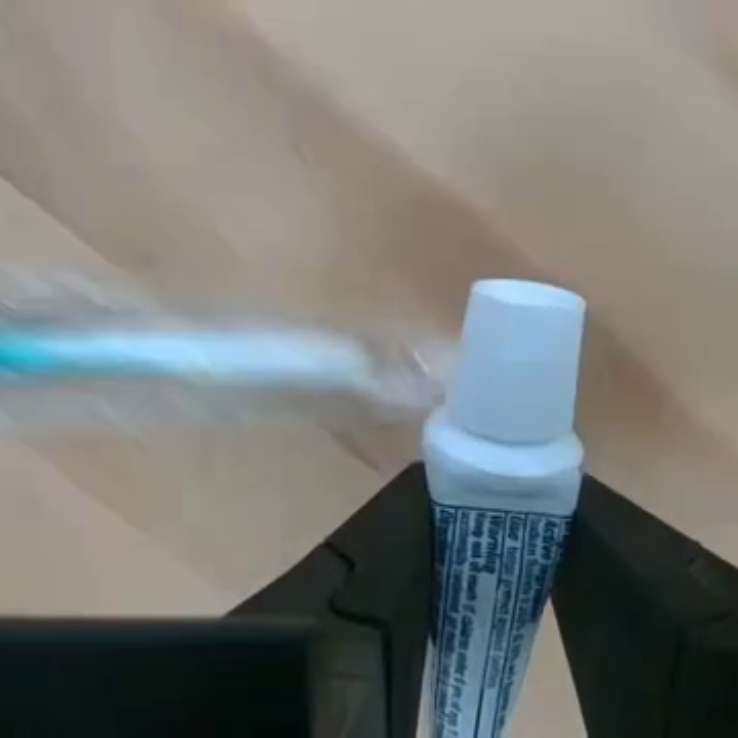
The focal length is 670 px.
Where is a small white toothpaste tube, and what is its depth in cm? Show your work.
Location: (501, 447)
Edges: (432, 507), (574, 509)
Size in pixels = sqrt((574 - 432)**2 + (509 - 507)**2) = 142 px
Real size ~ 1.9 cm
Distance from the camera = focal length * real size / size in pixels = 670 * 1.9 / 142 = 9.0 cm
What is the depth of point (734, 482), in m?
0.123
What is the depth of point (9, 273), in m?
0.127
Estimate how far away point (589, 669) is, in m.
0.083
